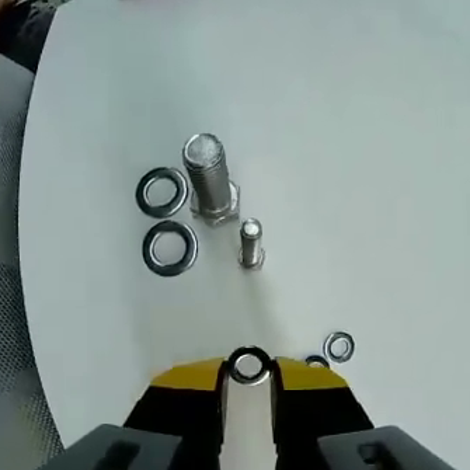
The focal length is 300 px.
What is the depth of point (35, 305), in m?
0.17
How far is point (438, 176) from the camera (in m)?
0.19
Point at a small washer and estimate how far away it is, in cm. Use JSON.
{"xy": [166, 226], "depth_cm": 18.5}
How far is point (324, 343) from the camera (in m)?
0.16
